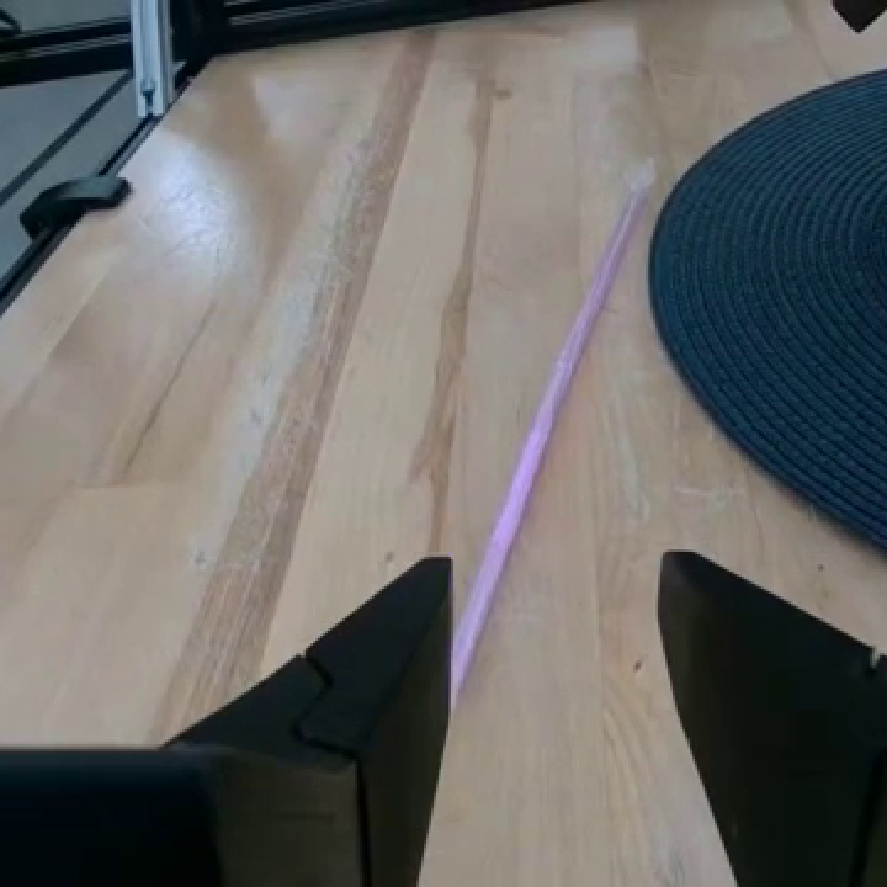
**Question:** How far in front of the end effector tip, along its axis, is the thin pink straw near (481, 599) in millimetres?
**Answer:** 102 mm in the pointing direction.

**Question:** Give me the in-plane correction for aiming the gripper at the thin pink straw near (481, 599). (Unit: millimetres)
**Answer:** That's 8 mm to the left and 65 mm down.

